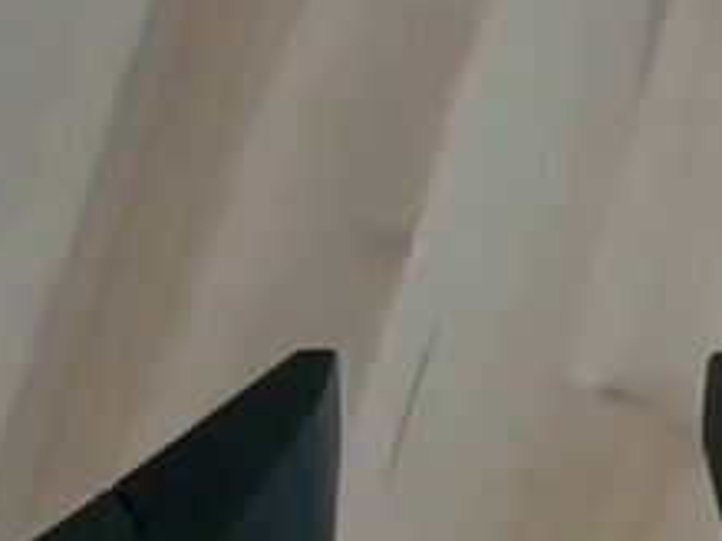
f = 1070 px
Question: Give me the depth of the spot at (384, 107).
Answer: About 261 millimeters.

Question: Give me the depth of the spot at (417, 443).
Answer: About 253 millimeters.

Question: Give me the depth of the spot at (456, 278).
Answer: About 259 millimeters.

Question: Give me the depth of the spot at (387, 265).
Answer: About 256 millimeters.

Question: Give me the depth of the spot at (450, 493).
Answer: About 252 millimeters.

